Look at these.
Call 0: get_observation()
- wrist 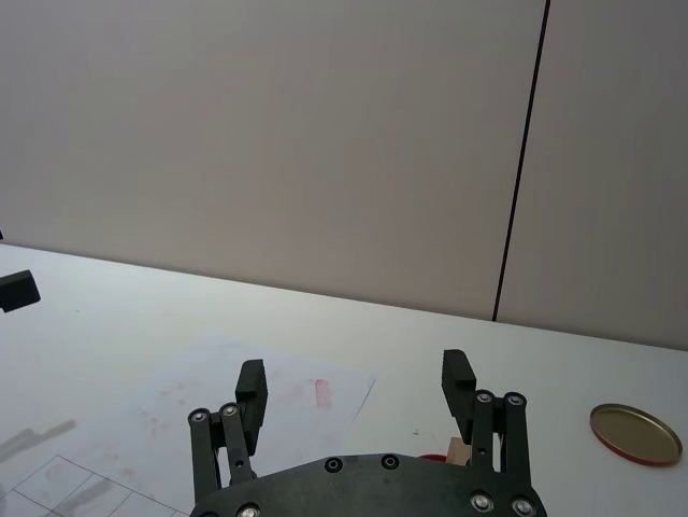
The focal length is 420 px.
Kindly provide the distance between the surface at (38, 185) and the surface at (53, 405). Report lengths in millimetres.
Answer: roughly 465 millimetres
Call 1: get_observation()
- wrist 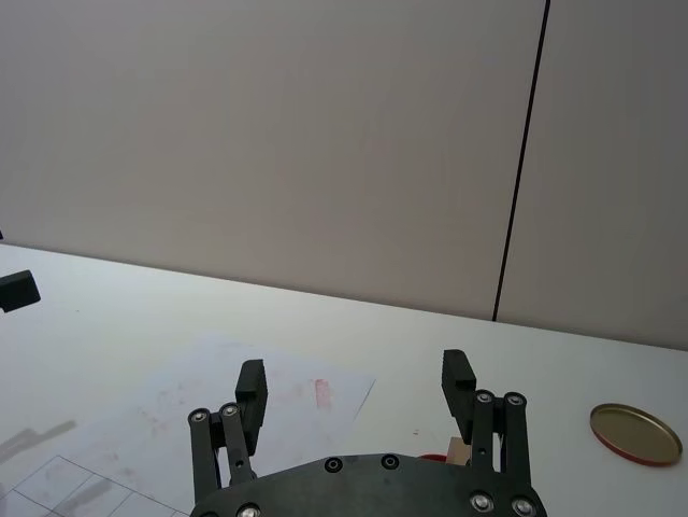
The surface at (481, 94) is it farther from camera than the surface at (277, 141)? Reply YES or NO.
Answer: NO
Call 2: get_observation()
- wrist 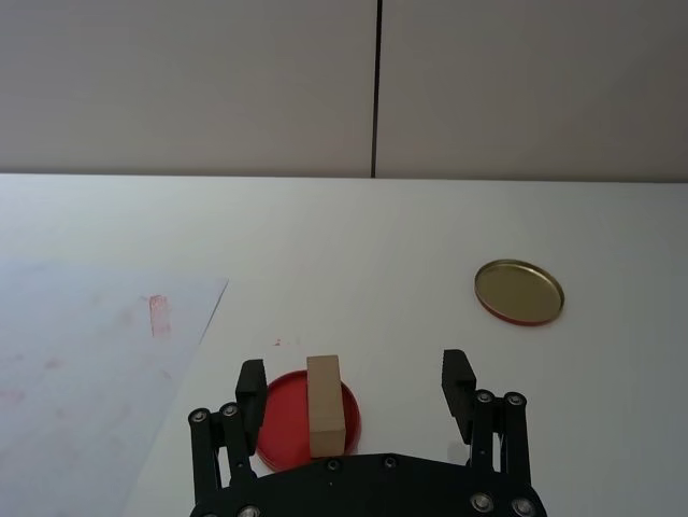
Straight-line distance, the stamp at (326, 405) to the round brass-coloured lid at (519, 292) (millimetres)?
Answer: roughly 191 millimetres
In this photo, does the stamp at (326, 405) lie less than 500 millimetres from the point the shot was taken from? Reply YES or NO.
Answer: YES
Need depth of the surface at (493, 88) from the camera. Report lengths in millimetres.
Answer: roughly 388 millimetres
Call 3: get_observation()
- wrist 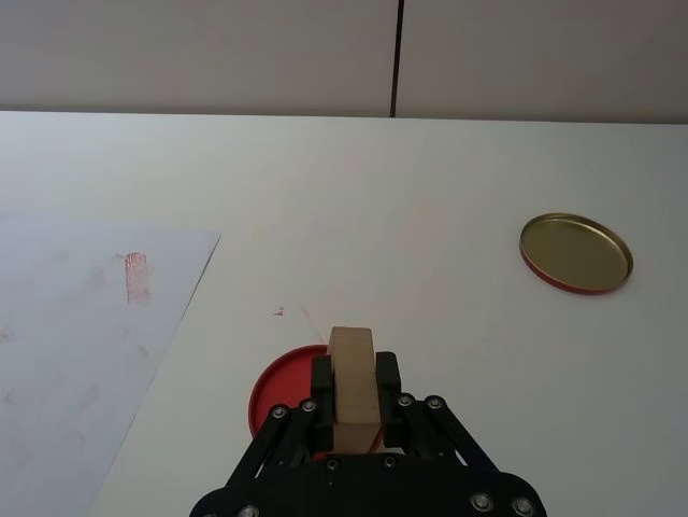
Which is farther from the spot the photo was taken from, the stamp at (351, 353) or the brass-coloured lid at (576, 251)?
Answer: the brass-coloured lid
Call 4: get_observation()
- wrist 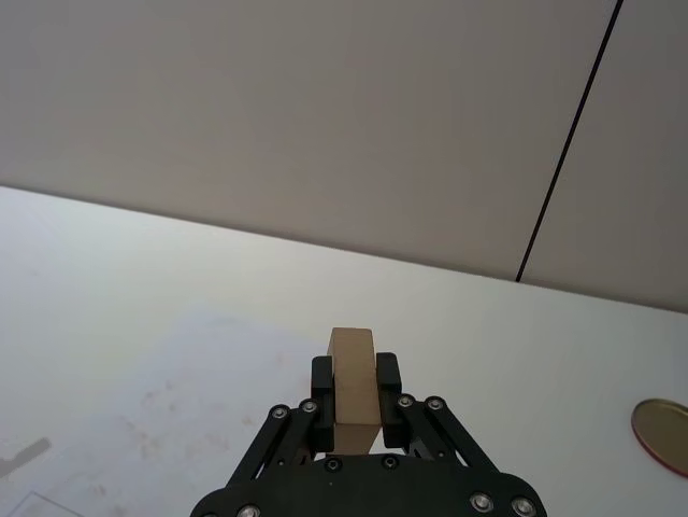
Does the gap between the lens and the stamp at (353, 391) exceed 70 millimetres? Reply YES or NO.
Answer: YES
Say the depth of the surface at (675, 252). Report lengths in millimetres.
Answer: roughly 413 millimetres
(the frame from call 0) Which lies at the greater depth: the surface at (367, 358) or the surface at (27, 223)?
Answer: the surface at (27, 223)
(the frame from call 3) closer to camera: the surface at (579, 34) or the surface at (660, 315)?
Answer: the surface at (660, 315)
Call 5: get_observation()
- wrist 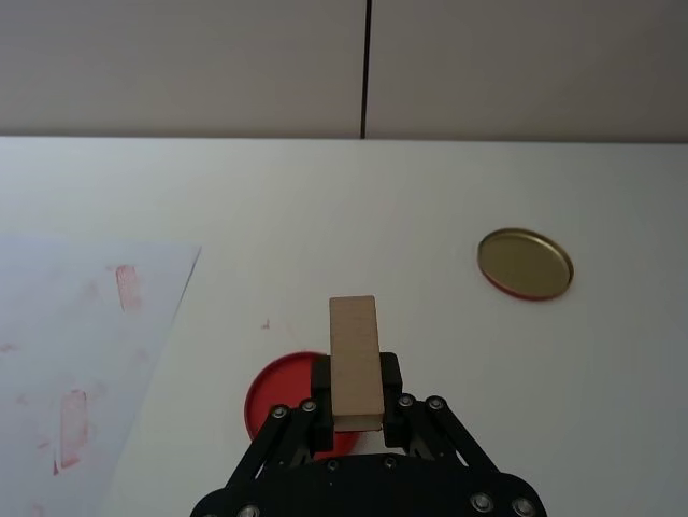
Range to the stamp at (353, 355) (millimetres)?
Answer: roughly 157 millimetres
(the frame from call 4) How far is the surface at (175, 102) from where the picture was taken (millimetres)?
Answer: roughly 464 millimetres
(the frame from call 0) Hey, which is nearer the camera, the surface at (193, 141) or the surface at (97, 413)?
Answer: the surface at (97, 413)
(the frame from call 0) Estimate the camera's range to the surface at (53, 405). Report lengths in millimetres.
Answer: roughly 388 millimetres
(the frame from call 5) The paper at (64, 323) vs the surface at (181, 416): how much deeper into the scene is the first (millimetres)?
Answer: roughly 40 millimetres
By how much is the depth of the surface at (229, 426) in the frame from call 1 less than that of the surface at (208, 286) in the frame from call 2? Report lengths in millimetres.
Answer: 207 millimetres
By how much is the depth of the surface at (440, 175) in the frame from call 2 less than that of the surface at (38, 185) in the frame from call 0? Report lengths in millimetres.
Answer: 241 millimetres
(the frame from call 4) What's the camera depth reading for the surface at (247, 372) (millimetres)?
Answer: roughly 369 millimetres
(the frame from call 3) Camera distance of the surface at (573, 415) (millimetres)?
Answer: roughly 201 millimetres
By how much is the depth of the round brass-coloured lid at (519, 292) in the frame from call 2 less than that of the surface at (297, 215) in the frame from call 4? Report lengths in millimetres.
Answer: 180 millimetres
